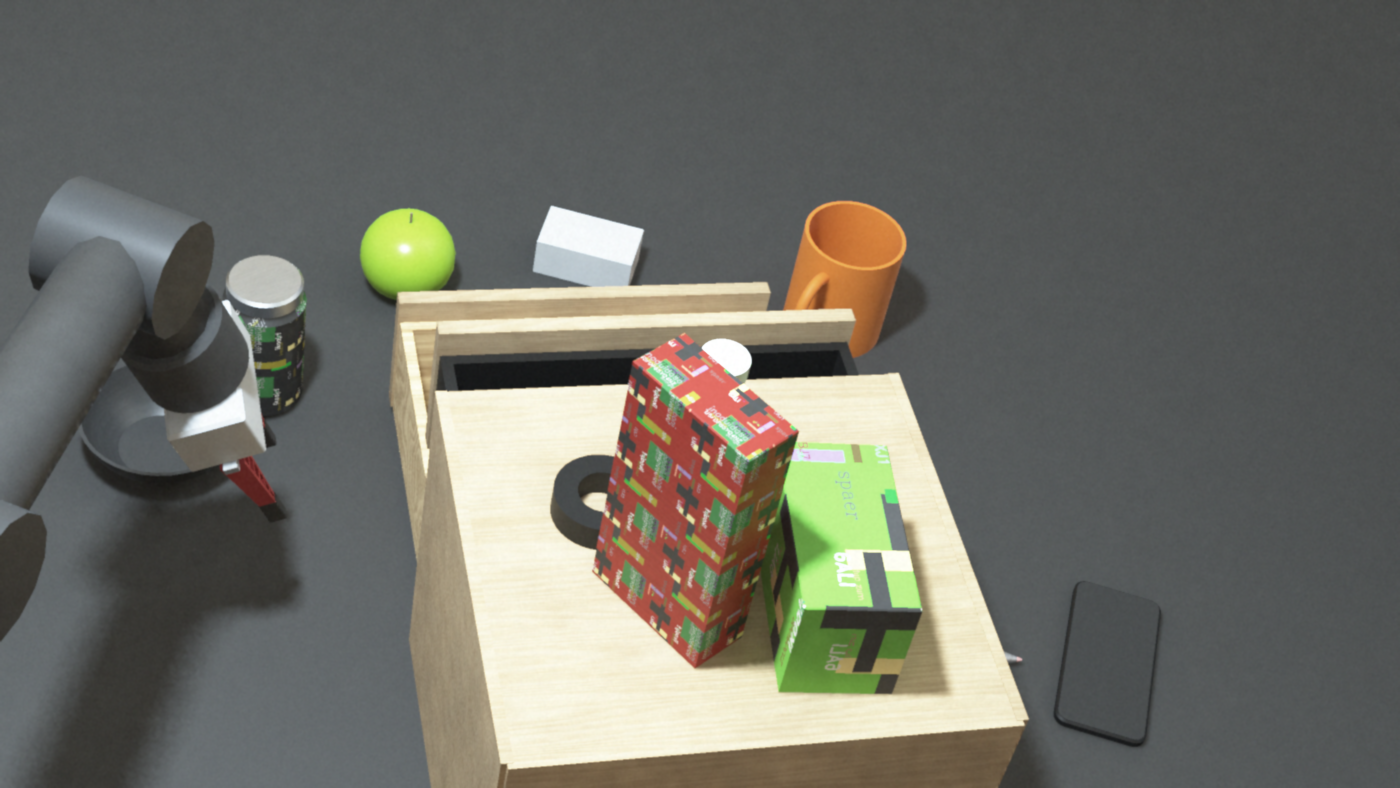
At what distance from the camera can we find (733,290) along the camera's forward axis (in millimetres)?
1702

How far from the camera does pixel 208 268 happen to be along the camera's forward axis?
4.263ft

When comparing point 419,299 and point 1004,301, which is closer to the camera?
point 419,299

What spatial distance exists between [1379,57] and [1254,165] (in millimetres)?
280

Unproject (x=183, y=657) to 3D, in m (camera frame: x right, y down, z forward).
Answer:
(-0.363, 0.185, 1.525)

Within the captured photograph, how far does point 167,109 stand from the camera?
193.4cm

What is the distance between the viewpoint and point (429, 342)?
1659 millimetres

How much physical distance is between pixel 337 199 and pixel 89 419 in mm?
349

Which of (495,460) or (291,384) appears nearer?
(495,460)

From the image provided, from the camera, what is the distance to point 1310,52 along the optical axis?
2296 millimetres

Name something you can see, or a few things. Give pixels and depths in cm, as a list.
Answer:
- block [587,249]: 183.9 cm
- box [839,574]: 122.9 cm

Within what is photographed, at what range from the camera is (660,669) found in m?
1.261

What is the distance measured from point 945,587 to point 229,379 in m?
0.464

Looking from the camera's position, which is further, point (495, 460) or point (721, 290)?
point (721, 290)

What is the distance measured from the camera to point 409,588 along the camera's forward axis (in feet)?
5.251

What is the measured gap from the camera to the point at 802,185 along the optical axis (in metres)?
2.003

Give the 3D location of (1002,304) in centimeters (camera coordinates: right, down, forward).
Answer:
(26.9, -8.0, 193.1)

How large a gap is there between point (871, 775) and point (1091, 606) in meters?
0.457
